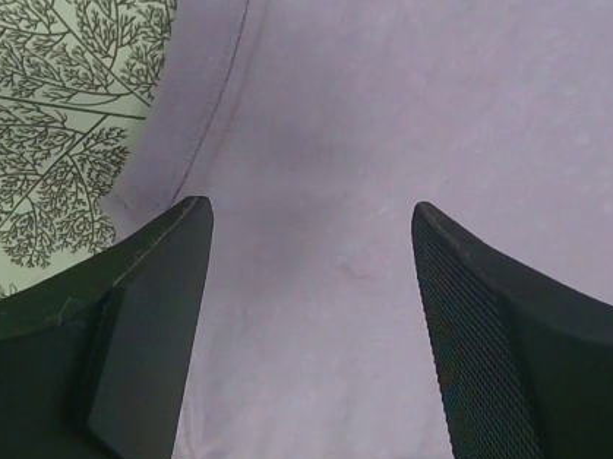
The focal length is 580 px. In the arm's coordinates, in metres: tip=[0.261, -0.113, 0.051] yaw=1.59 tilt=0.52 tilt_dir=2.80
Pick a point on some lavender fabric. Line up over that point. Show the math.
Lavender fabric: at (501, 6)
Where the gripper would land: (285, 157)
Error right in the image: about 0.066 m
Error up in the image: about 0.047 m
Image right, in the arm's axes = (cos(yaw), sin(yaw)) = (cos(1.59), sin(1.59)) = (-0.019, 1.000)
Image up, in the arm's axes = (-sin(yaw), cos(yaw)) = (-1.000, -0.019)
Move = error right * image right + error up * image up = 0.066 * (-0.019, 1.000) + 0.047 * (-1.000, -0.019) = (-0.048, 0.065) m
New position = tip + move = (0.261, -0.113) + (-0.048, 0.065) = (0.213, -0.048) m
Distance to move = sqrt((-0.048)^2 + 0.065^2) = 0.081 m
Lined up already (within 0.02 m)? 0.081 >= 0.02, so no
